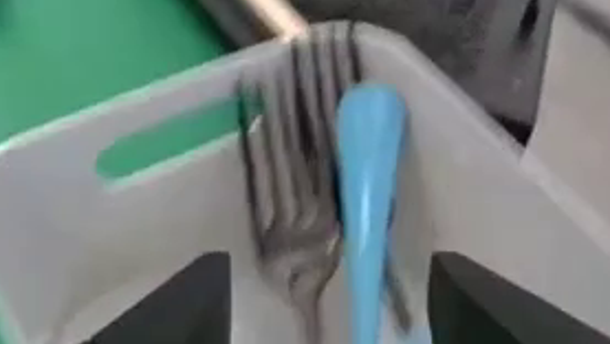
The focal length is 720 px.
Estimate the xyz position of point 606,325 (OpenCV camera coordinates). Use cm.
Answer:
(7.9, 4.0, 19.2)

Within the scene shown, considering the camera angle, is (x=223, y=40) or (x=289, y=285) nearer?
(x=289, y=285)

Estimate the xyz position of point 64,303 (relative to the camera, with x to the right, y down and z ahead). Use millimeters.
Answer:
(-78, 43, 230)

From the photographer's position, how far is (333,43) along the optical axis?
22.6 cm

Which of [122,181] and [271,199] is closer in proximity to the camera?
[122,181]

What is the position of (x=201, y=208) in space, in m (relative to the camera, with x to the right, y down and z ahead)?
(-0.035, 0.012, 0.238)

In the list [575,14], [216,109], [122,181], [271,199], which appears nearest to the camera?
[122,181]

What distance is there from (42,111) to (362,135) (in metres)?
0.159

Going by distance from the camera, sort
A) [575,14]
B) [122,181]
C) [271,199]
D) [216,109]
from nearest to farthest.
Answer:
[122,181]
[271,199]
[216,109]
[575,14]

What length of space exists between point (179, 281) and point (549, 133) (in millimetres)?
1585

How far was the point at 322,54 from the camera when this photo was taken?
22.7 centimetres

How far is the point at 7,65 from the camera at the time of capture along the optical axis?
1.081 ft

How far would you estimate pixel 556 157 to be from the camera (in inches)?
60.19

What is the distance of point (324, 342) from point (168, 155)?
0.358ft

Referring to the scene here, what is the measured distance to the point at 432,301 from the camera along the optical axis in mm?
104

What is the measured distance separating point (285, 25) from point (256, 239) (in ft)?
0.412

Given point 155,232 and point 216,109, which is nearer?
point 155,232

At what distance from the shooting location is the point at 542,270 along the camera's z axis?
0.205 m

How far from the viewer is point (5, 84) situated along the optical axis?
1.052 ft

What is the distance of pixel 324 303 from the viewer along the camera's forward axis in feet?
0.811

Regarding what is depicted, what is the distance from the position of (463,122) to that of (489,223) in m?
0.032

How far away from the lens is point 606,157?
1.538 m

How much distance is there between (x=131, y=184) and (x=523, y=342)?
6.30 inches
